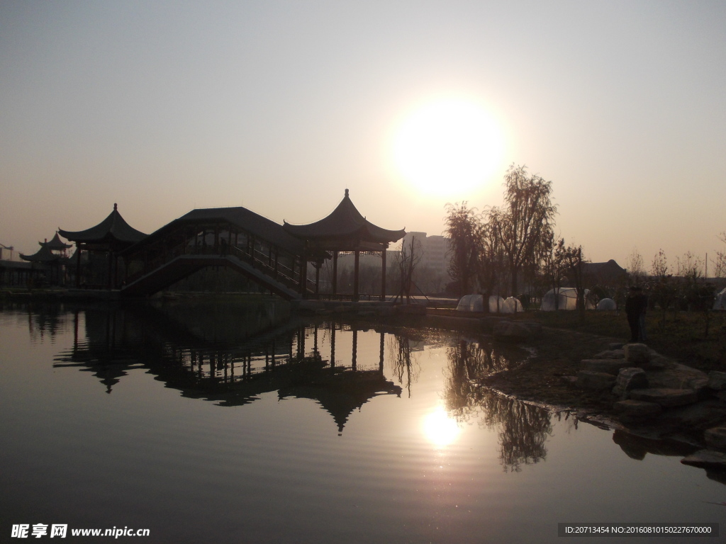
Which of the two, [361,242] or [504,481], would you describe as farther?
[361,242]

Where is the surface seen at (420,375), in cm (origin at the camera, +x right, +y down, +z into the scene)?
(123, 223, 1126)

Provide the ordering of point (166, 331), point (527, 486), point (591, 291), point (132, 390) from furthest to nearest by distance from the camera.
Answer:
point (591, 291) > point (166, 331) > point (132, 390) > point (527, 486)

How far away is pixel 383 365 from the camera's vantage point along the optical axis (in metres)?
12.6

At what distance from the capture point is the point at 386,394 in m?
9.27

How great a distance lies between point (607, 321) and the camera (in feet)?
56.1

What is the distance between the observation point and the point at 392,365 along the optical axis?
12.6 m

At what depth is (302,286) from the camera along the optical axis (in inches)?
1207

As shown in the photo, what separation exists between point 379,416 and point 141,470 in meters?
3.53

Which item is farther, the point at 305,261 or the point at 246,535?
the point at 305,261

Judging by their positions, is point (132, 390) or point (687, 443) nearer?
point (687, 443)

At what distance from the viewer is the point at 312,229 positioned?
31.0 meters

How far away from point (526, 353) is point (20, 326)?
716 inches

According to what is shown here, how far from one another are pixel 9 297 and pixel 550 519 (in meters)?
44.2

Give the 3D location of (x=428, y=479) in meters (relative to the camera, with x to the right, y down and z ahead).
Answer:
(0.64, 2.04, 5.14)

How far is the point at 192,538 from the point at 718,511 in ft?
14.7

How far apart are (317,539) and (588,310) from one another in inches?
870

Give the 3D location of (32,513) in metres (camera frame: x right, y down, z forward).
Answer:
(-2.62, 1.92, 4.16)

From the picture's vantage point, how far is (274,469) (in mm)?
5293

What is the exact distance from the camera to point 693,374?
7945 mm

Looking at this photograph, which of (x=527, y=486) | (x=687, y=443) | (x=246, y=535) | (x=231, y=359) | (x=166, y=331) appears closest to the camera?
(x=246, y=535)

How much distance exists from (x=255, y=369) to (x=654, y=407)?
7.59m

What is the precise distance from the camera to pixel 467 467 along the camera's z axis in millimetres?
5523
